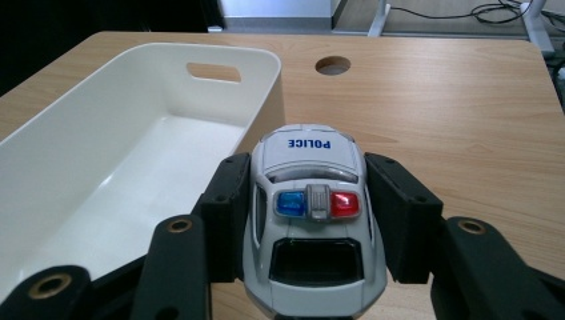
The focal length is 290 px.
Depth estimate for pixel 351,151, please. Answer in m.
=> Approx. 0.092 m
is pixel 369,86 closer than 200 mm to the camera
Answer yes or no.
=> No
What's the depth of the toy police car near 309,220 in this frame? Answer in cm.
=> Approx. 7.5 cm
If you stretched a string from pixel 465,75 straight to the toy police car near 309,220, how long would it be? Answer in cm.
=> Approx. 37.1 cm
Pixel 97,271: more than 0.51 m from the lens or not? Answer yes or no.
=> No
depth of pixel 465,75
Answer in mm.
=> Approx. 352 mm
